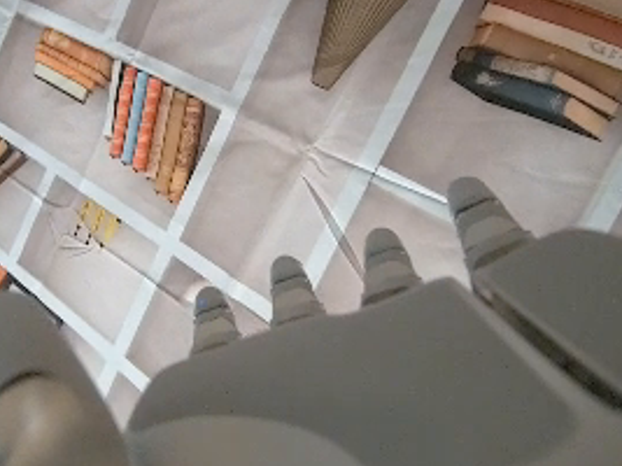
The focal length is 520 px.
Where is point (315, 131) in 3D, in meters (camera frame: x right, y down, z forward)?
(0.001, -0.092, 0.517)

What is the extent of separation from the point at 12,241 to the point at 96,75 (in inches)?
9.12

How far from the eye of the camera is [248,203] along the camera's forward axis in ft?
1.742

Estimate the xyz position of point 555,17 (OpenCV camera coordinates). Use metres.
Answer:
(0.194, -0.167, 0.481)

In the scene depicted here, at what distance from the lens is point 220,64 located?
54.3 cm

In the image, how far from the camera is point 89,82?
0.587m

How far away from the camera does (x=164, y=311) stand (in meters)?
0.552

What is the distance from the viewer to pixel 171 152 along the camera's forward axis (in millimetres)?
555

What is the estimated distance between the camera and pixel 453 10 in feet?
1.625

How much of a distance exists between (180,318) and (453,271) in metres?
0.267

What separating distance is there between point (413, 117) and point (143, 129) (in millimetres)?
288

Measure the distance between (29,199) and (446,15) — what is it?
0.515 metres

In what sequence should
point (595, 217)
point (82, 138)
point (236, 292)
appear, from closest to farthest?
point (595, 217)
point (236, 292)
point (82, 138)

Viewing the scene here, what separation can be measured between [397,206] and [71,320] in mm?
390

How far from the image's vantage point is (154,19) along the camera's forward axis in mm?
566

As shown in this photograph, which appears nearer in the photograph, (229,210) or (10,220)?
(229,210)

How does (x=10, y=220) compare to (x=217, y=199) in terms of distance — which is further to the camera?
(x=10, y=220)

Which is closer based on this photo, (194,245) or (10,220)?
(194,245)

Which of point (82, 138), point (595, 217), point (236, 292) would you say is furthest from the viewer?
point (82, 138)

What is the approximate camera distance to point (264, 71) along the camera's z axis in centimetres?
53.1

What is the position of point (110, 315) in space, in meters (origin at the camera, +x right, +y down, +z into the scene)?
(-0.232, 0.089, 0.570)

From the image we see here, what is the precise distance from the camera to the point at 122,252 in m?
0.567

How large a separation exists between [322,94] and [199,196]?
0.525 feet
